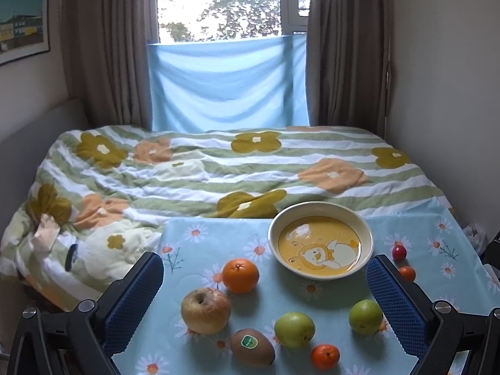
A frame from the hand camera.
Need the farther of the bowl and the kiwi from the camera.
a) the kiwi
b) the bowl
b
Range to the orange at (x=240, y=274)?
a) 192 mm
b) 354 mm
b
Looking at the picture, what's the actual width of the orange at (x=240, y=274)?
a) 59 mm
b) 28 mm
a
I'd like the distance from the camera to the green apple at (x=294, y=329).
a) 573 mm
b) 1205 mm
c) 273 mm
c
